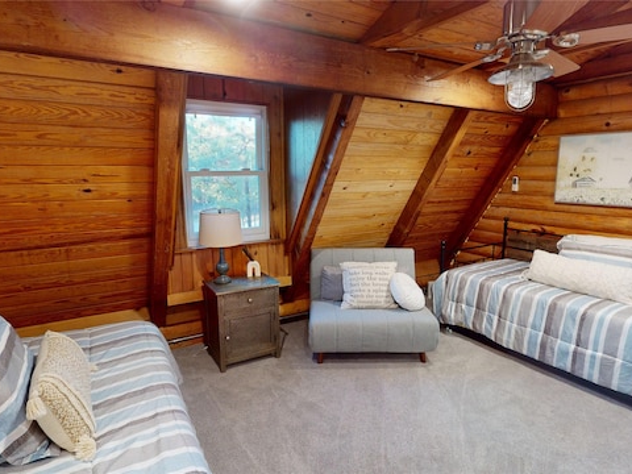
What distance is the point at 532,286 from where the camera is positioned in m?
2.96

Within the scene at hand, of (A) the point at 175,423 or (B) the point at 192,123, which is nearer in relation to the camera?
(A) the point at 175,423

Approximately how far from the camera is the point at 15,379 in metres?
1.40

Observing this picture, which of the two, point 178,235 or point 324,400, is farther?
point 178,235

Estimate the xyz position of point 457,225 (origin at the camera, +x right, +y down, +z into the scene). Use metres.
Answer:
(1.62, -0.13, 4.46)

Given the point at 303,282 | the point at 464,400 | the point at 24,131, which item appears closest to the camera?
the point at 24,131

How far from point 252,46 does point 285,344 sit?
2.29 metres

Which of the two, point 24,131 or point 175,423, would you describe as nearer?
point 175,423

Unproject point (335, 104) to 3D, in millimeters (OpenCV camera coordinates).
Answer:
(121, -827, 2459)

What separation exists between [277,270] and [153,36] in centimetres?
220

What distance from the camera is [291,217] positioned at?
3346mm

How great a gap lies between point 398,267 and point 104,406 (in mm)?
2368

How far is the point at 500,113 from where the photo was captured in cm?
318

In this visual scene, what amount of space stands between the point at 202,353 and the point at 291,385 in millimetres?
905

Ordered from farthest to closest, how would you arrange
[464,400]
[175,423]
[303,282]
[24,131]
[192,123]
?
[303,282]
[192,123]
[464,400]
[24,131]
[175,423]

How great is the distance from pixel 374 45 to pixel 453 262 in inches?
124

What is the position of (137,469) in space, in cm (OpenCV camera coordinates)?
(-57, 74, 127)

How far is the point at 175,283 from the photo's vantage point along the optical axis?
3.12 m

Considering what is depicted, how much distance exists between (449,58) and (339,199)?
4.25ft

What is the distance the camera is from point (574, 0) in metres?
1.29

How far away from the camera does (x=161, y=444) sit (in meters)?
1.37

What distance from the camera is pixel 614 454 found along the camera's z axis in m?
1.99

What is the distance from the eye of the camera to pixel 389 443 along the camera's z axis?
2.09m
